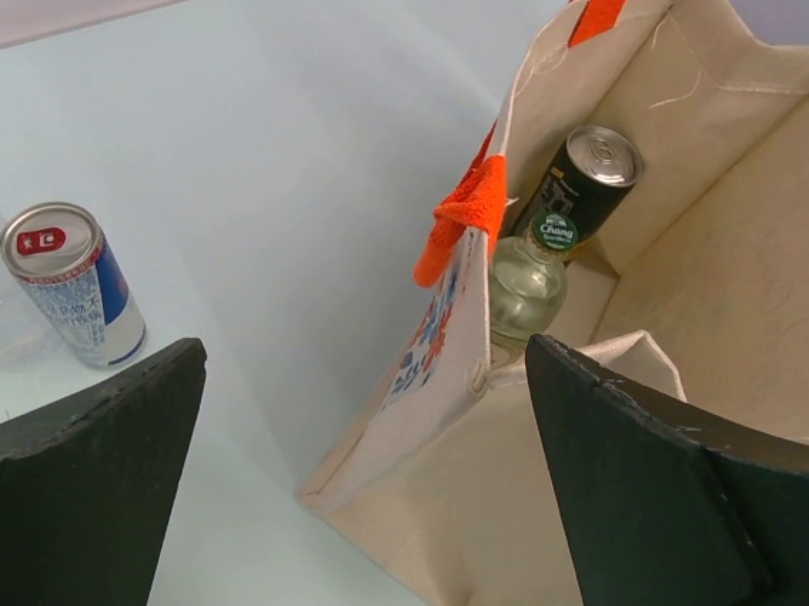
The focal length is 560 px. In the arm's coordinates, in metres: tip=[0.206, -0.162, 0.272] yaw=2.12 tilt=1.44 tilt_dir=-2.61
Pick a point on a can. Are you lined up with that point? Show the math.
Can: pixel (56, 250)
Going straight down, the gripper lands at: (322, 513)
Error right in the image ≈ -0.157 m
Error up in the image ≈ 0.113 m
Image right, in the arm's axes = (cos(yaw), sin(yaw)) = (cos(2.12), sin(2.12)) = (-0.522, 0.853)
Image up, in the arm's axes = (-sin(yaw), cos(yaw)) = (-0.853, -0.522)
Move = error right × image right + error up × image up = -0.157 × (-0.522, 0.853) + 0.113 × (-0.853, -0.522) = (-0.014, -0.193) m
Goal = tip + move = (0.206, -0.162) + (-0.014, -0.193) = (0.192, -0.355) m
Distance to move = √((-0.014)² + (-0.193)²) = 0.194 m
Lined up (within 0.02 m)? 0.194 ≥ 0.02, so no
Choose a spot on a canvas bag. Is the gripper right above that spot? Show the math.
Canvas bag: pixel (705, 263)
Going straight down, the gripper lands at: (322, 513)
Error right in the image ≈ 0.242 m
Error up in the image ≈ 0.138 m
Image right, in the arm's axes = (cos(yaw), sin(yaw)) = (cos(2.12), sin(2.12)) = (-0.522, 0.853)
Image up, in the arm's axes = (-sin(yaw), cos(yaw)) = (-0.853, -0.522)
Move = error right × image right + error up × image up = 0.242 × (-0.522, 0.853) + 0.138 × (-0.853, -0.522) = (-0.244, 0.134) m
Goal = tip + move = (0.206, -0.162) + (-0.244, 0.134) = (-0.038, -0.028) m
Distance to move = √((-0.244)² + 0.134²) = 0.278 m
Lined up (within 0.02 m)? 0.278 ≥ 0.02, so no
